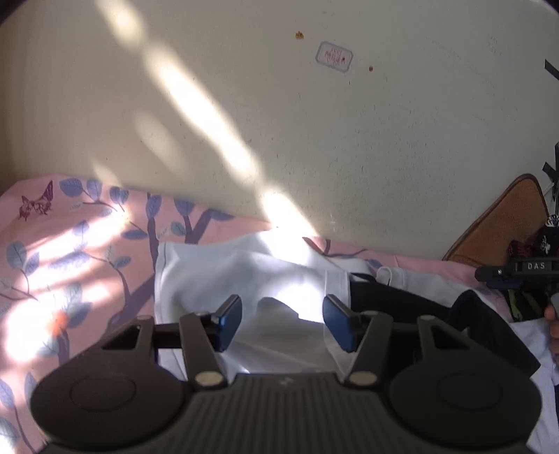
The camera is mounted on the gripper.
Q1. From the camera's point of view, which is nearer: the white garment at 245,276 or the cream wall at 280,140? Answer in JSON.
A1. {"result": "white garment"}

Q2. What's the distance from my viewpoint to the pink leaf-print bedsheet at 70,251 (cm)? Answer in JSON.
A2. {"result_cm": 18.5}

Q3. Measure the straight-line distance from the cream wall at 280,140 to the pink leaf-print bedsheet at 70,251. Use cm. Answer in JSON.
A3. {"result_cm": 23.8}

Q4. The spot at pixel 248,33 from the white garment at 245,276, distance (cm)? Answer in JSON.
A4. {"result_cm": 21.7}

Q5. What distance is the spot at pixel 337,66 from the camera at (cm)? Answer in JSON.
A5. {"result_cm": 20.4}

